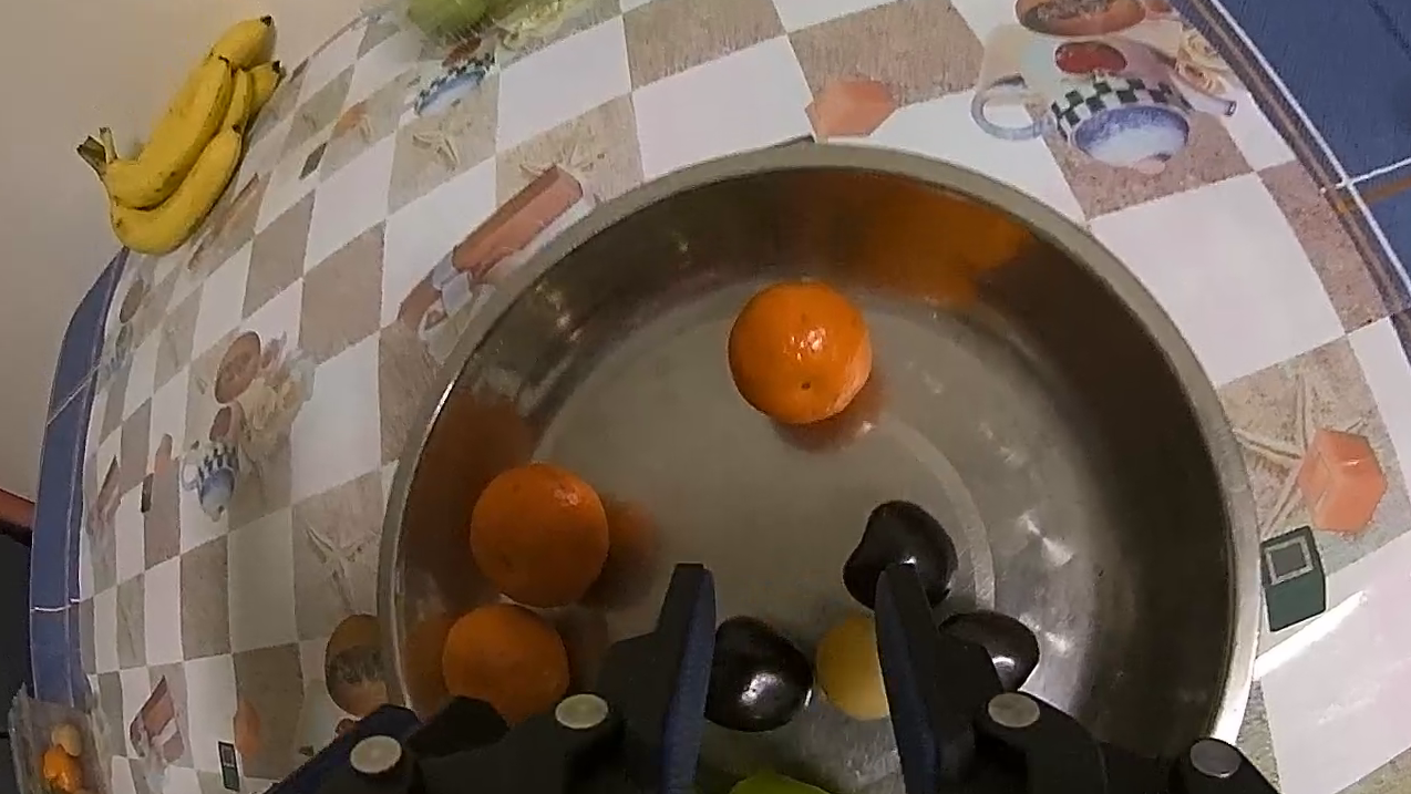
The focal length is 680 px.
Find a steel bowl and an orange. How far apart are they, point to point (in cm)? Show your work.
Steel bowl: pixel (1034, 401), depth ≈ 17.2 cm
Orange: pixel (801, 346), depth ≈ 16.4 cm
Difference in the image plane ≈ 6.4 cm
Depth difference = 17.2 - 16.4 = 0.8 cm
Straight-line distance = √(difference in the image plane² + depth difference²) = √(6.4² + 0.8²) = 6.4 cm
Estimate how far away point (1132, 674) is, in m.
0.142
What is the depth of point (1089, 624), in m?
0.154
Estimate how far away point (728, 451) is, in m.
0.194
